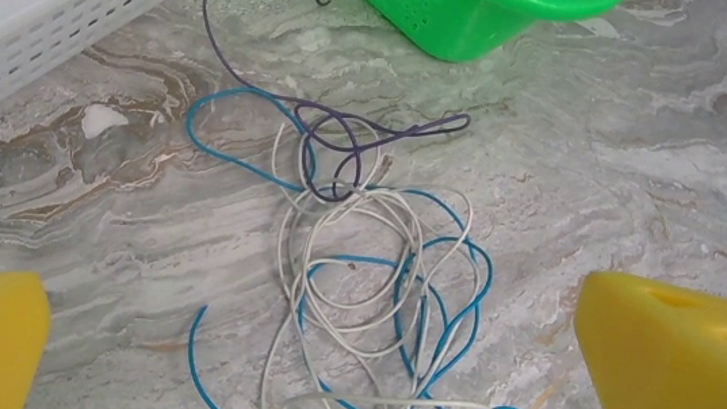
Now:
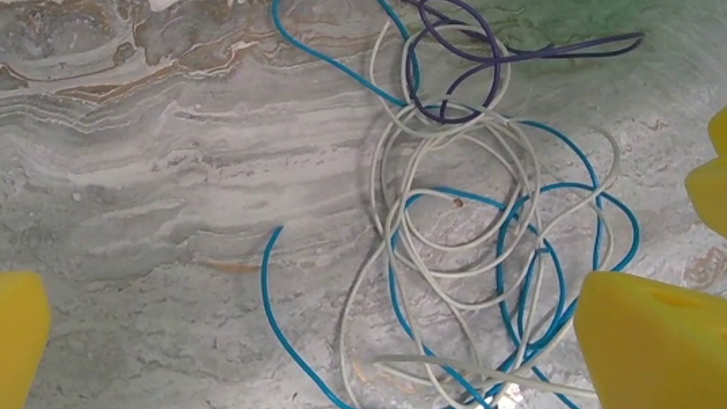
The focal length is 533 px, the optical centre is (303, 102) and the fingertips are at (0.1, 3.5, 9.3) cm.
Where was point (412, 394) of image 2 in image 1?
out of view
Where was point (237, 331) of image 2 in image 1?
[172, 401]
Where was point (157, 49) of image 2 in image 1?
[92, 169]
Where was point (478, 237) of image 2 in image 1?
[377, 293]
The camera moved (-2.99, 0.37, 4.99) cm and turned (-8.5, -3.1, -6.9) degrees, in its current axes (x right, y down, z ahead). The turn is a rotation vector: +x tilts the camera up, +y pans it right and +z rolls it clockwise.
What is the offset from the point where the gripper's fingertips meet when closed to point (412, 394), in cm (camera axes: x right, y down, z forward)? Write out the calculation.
Same point in image 1: out of view, so can't triangulate
Depth by eye ≈ 18.4 cm
Right of the camera = (x − centre x) × depth ÷ focal length = (412 − 303) × 18.4 ÷ 533 = 3.8 cm
Down from the camera = (y − centre y) × depth ÷ focal length = (394 − 102) × 18.4 ÷ 533 = 10.1 cm
Offset = (right, down, depth) − fingertips = (3.8, 10.1, 18.4) − (0.1, 3.5, 9.3) = (3.7, 6.6, 9.1) cm
If I closed now, would that point be between the fingertips? no
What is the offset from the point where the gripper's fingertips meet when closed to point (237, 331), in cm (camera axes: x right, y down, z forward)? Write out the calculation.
Same point in image 1: (172, 401)
Lens distortion: small
Corrected for the turn = (172, 401) rotated by (8.5, 3.1, 6.9) degrees = (182, 287)
Shift in x = 182 − 237 = -55 px
Pixels from centre = 182 − 303 = -121 px
Depth = (focal length × move right − pixels from centre × move ahead) ÷ shift = (533 × (-2.99) − (-121) × 4.99) ÷ (-55) = (-1593.67 − (-603.79)) ÷ (-55) = -989.88 ÷ (-55) = 18.0 cm
Right of the camera = (x − centre x) × depth ÷ focal length = (237 − 303) × 18.0 ÷ 533 = -2.2 cm
Down from the camera = (y − centre y) × depth ÷ focal length = (331 − 102) × 18.0 ÷ 533 = 7.7 cm
Offset = (right, down, depth) − fingertips = (-2.2, 7.7, 18.0) − (0.1, 3.5, 9.3) = (-2.3, 4.2, 8.7) cm
If I closed now, would that point be between the fingertips? no
